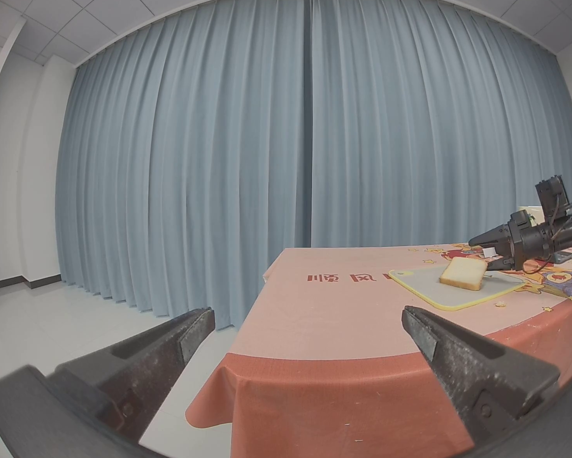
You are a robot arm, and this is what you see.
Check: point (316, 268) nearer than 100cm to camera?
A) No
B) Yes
B)
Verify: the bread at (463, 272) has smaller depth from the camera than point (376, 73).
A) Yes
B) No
A)
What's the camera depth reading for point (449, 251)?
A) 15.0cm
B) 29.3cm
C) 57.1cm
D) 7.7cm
C)
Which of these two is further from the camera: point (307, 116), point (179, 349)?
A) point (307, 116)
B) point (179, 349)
A)
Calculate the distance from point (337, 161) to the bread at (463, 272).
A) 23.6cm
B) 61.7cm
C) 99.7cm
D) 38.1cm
C)
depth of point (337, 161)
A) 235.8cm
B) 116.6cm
B)
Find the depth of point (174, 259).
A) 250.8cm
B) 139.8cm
B)
